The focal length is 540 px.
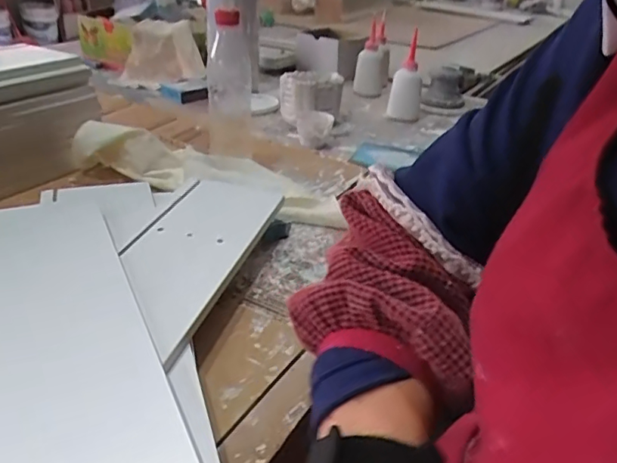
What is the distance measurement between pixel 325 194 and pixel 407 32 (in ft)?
6.75

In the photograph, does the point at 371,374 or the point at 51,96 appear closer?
the point at 371,374

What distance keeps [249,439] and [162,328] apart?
0.22 metres

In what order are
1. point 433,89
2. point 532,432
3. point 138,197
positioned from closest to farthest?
1. point 532,432
2. point 138,197
3. point 433,89

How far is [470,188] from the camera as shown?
0.833 feet

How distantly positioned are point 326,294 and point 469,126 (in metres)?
0.11

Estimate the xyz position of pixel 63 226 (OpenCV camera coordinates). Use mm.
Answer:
(-260, -5, 575)

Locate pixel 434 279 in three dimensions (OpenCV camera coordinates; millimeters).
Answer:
(61, 23, 261)

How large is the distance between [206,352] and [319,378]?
0.23 metres

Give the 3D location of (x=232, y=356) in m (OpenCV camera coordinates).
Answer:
(-0.065, 0.106, 0.460)

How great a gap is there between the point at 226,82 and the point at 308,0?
152.6 centimetres

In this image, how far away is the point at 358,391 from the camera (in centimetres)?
23.2

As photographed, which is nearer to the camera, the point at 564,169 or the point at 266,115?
the point at 564,169

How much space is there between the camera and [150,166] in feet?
2.46

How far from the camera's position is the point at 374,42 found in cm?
117.7

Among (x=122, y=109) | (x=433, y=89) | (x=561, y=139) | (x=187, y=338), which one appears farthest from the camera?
(x=433, y=89)

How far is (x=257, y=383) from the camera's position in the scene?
0.44 m

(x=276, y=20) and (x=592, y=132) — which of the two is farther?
(x=276, y=20)

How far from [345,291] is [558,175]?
105 millimetres

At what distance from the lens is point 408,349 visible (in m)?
0.24

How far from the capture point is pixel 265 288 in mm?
548

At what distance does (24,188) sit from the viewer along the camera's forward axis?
2.330 ft

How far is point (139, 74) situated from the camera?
3.881ft
